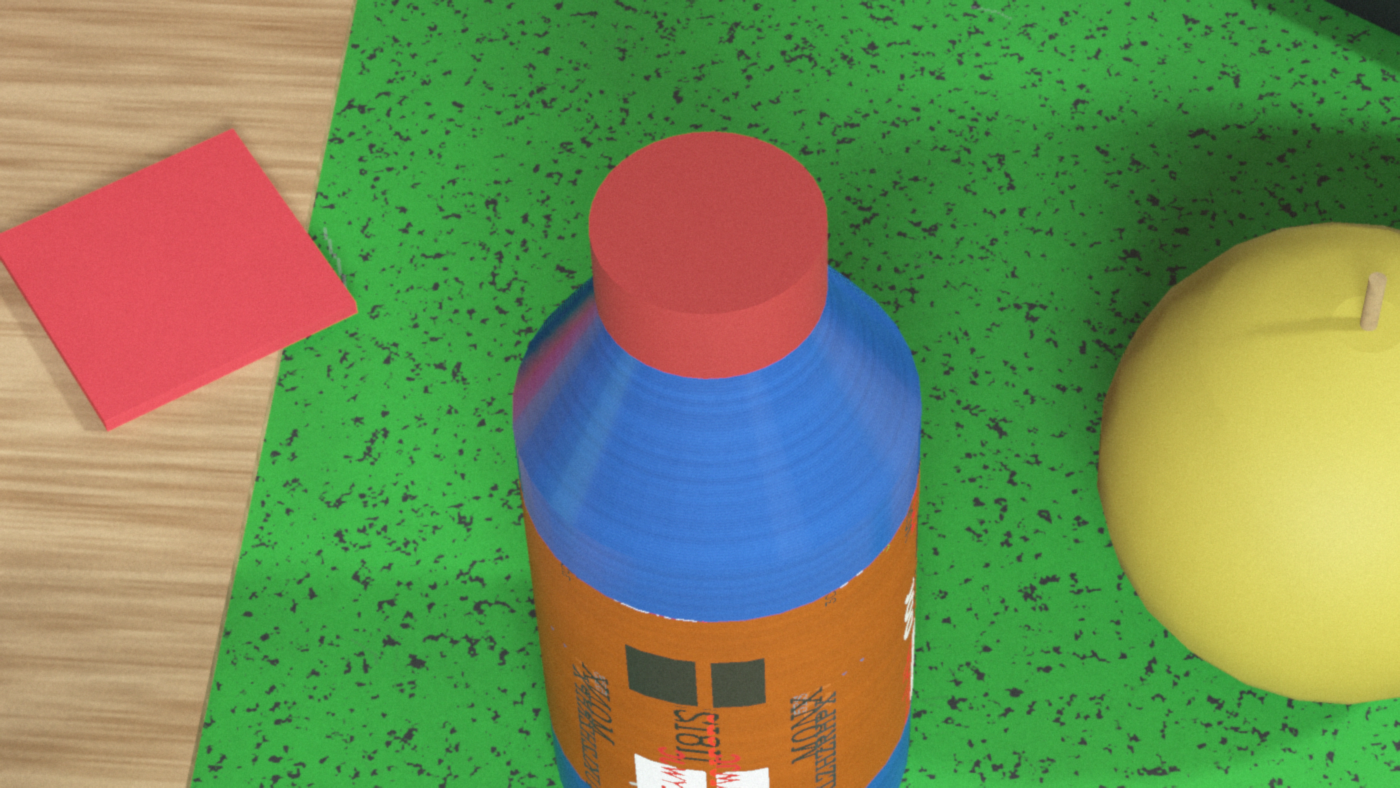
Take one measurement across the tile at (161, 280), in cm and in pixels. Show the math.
True span ≈ 4.7 cm
Edges: (48, 335), (295, 217)
Span in the image = √((295 - 48)² + (335 - 217)²) = 274 px
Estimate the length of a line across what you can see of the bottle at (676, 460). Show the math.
True span ≈ 5.3 cm
Edges: (517, 460), (919, 460)
Span in the image = 919 - 517 = 402 px
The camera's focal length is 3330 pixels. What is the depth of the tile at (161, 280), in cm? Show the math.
Distance from the camera = focal length × true span / span in the image = 3330 × 4.7 / 274 = 57.1 cm
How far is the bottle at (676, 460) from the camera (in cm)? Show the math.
Distance from the camera = focal length × true span / span in the image = 3330 × 5.3 / 402 = 43.9 cm
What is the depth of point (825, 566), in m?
0.437
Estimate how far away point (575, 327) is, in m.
0.435
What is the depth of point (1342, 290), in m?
0.479
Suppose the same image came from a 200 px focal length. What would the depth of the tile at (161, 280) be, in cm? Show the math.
Distance from the camera = focal length × true span / span in the image = 200 × 4.7 / 274 = 3.4 cm
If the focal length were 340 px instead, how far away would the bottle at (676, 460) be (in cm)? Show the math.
Distance from the camera = focal length × true span / span in the image = 340 × 5.3 / 402 = 4.5 cm
